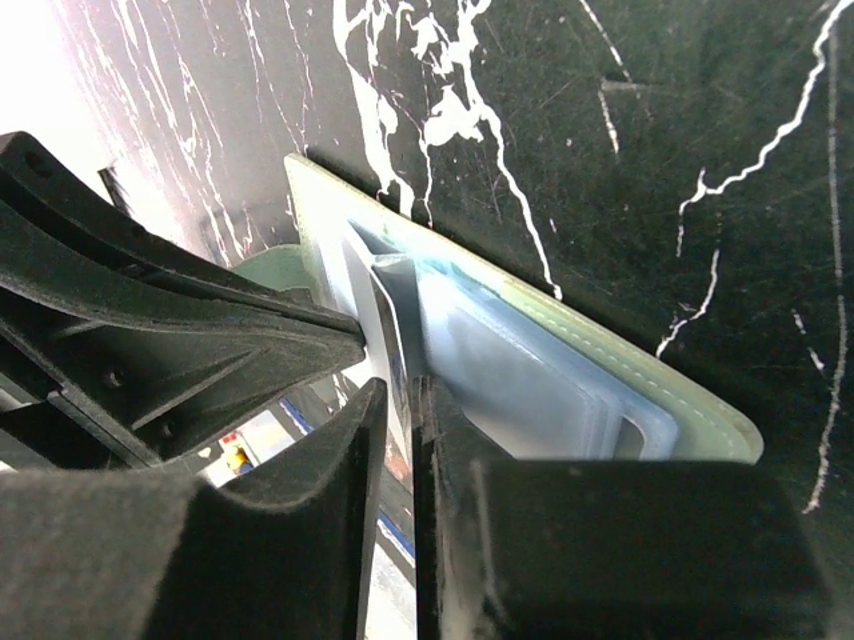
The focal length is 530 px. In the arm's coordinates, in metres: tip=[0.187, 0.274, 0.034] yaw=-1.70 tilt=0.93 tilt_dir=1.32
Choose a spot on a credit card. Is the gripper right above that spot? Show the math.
Credit card: at (387, 314)
Spot straight below the gripper: (410, 377)
Offset right in the picture ≈ -0.012 m
Offset up in the picture ≈ 0.015 m
Picture right, in the arm's axes = (cos(yaw), sin(yaw)) = (cos(-1.70), sin(-1.70)) = (-0.129, -0.992)
Picture up, in the arm's axes = (-sin(yaw), cos(yaw)) = (0.992, -0.129)
Move = offset right × picture right + offset up × picture up = -0.012 × (-0.129, -0.992) + 0.015 × (0.992, -0.129) = (0.016, 0.010) m
Goal = tip + move = (0.187, 0.274) + (0.016, 0.010) = (0.203, 0.284) m
Distance to move = √(0.016² + 0.010²) = 0.019 m
Lined up (within 0.02 m)? 0.019 < 0.02, so yes
